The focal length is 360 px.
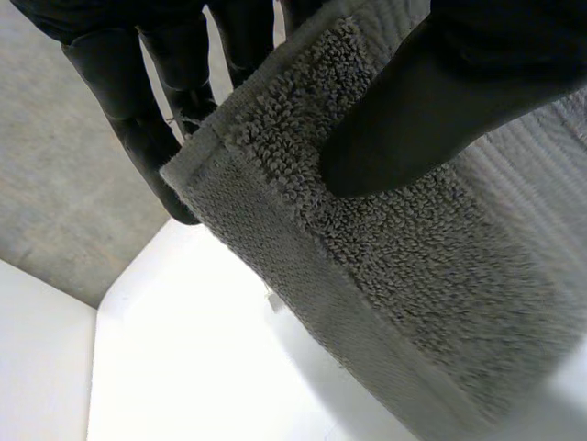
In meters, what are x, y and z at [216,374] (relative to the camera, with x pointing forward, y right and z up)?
(0.299, -0.065, -0.126)

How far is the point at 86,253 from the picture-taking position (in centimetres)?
61.8

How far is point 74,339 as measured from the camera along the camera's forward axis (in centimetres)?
50.9

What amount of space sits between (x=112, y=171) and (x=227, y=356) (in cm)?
43.7

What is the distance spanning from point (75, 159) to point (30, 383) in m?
0.337

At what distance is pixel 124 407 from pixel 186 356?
0.317 feet

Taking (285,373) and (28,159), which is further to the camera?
(28,159)

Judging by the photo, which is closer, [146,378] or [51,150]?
[146,378]

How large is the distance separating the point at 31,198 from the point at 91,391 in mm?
319

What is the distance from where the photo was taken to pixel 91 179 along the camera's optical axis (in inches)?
23.21

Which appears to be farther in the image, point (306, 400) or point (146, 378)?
point (146, 378)

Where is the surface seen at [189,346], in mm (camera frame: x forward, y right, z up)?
(351, -103, -120)

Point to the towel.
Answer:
(395, 249)

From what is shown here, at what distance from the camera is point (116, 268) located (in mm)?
644

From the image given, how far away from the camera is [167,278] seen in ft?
1.603

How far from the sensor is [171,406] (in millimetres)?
315

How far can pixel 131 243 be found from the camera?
0.645 meters

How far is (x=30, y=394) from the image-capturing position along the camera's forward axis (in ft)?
1.256
